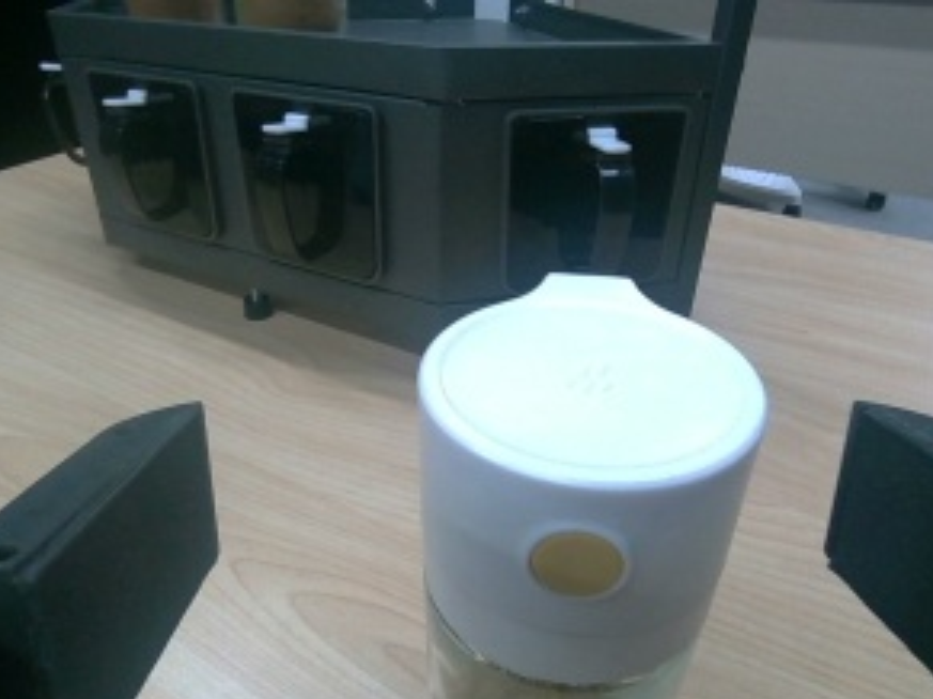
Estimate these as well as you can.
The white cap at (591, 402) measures 50 millimetres across.
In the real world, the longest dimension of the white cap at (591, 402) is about 79 millimetres.
